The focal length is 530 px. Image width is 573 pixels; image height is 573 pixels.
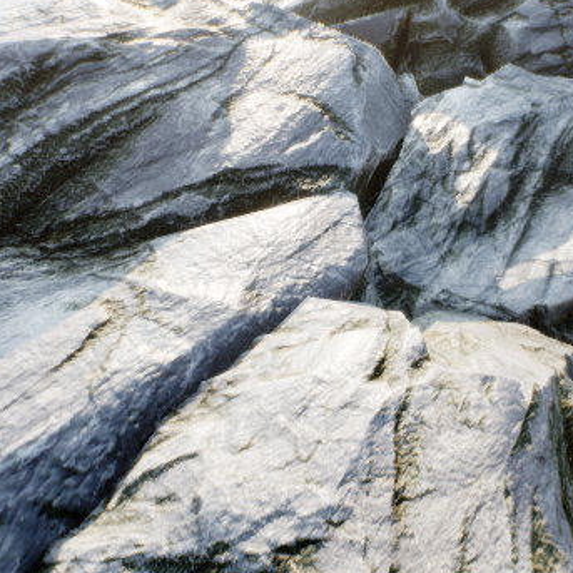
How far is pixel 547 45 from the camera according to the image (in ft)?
40.2

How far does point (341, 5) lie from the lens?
54.5 ft

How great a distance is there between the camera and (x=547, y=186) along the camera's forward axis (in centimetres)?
912

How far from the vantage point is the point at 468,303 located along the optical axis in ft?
27.0

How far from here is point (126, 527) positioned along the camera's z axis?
16.4ft

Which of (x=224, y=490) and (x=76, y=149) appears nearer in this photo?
(x=224, y=490)

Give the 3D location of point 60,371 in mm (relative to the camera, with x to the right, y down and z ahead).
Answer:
(-2496, 901, 6544)

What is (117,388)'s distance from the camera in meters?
6.10

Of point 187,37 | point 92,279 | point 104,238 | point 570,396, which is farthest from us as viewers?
point 187,37

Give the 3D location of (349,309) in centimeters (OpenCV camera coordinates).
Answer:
(71, 22, 578)

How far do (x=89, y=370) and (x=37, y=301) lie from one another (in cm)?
201

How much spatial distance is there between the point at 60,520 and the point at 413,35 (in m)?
14.7

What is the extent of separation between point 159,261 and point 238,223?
49.0 inches

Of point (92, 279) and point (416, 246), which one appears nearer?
point (92, 279)

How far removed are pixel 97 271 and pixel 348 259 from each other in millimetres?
3824

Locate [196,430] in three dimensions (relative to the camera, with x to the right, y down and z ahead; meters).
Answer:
(-0.80, 1.29, 5.31)

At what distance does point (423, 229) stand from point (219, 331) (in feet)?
15.7

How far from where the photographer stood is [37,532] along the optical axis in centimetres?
552

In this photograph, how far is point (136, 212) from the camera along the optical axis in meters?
9.06

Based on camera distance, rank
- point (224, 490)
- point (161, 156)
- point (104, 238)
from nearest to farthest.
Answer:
point (224, 490), point (104, 238), point (161, 156)

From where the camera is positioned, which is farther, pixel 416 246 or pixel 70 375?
pixel 416 246

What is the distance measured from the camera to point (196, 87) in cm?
1065

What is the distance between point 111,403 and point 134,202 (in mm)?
4096
